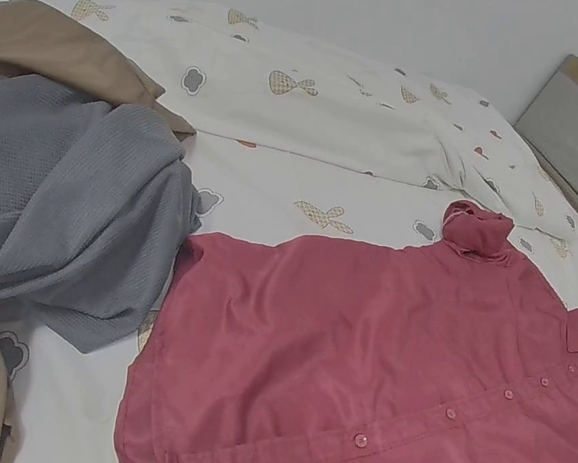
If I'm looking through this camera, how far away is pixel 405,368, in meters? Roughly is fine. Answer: 0.32m
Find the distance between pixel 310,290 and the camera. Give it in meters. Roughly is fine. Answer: 0.36m
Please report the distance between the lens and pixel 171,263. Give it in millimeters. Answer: 321mm
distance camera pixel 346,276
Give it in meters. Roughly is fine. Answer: 0.39m
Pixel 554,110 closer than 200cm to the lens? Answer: yes
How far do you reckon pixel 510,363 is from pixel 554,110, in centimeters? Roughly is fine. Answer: 124cm
